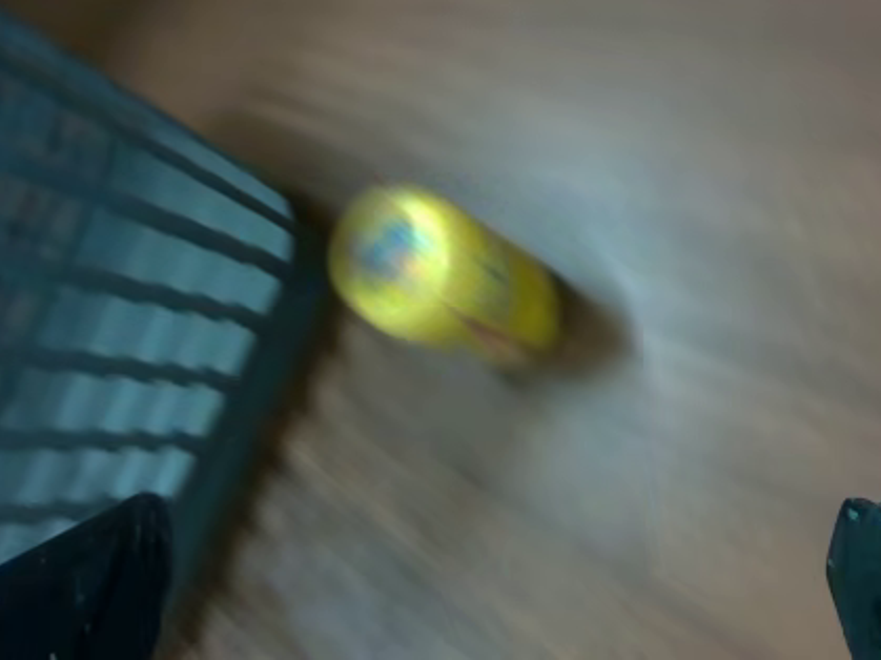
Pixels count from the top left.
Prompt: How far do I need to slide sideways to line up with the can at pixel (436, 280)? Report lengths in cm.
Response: left by 2.5 cm

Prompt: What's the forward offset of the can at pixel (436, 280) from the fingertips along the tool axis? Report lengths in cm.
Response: 15.2 cm

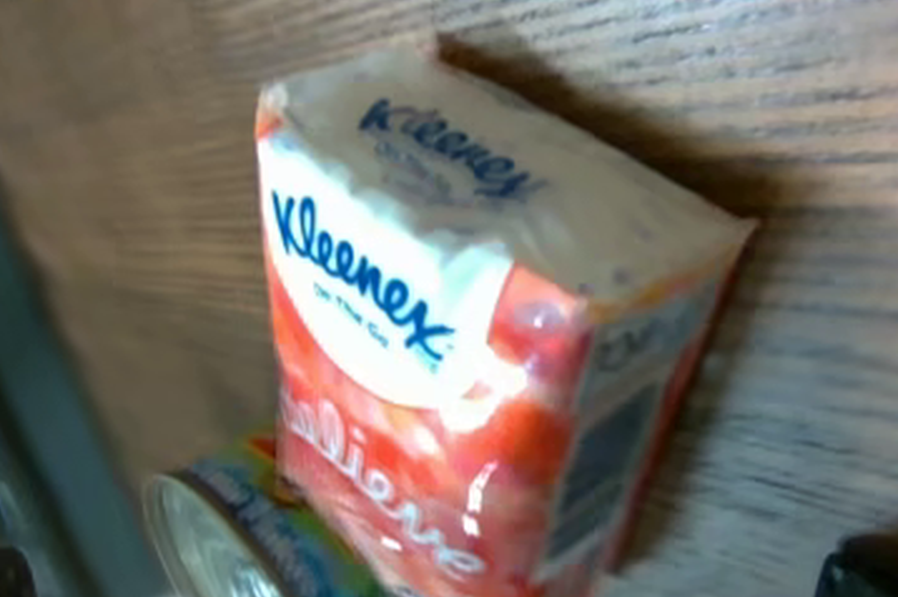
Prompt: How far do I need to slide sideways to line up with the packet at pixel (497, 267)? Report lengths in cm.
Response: right by 0.7 cm

